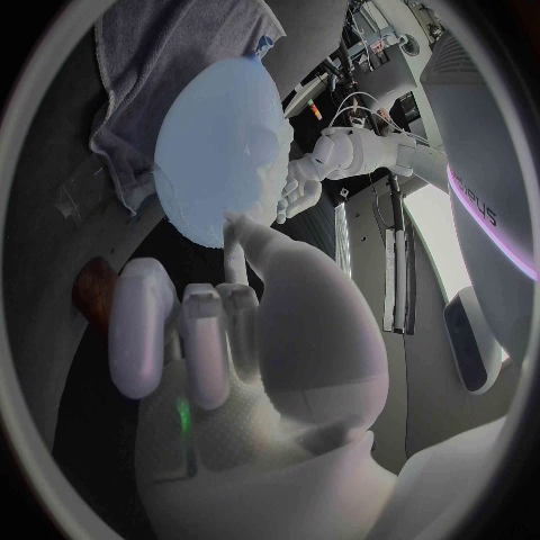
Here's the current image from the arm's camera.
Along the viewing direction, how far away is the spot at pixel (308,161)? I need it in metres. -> Depth: 0.316 metres.
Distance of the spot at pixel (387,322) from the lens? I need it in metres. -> Maybe 0.473 metres.
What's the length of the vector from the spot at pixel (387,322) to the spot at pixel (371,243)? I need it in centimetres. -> Somewhere around 170.0 centimetres.
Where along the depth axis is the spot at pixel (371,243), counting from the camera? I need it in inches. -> 70.2 inches, roughly.
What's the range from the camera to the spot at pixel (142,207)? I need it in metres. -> About 0.217 metres.
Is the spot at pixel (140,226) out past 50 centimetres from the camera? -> No.
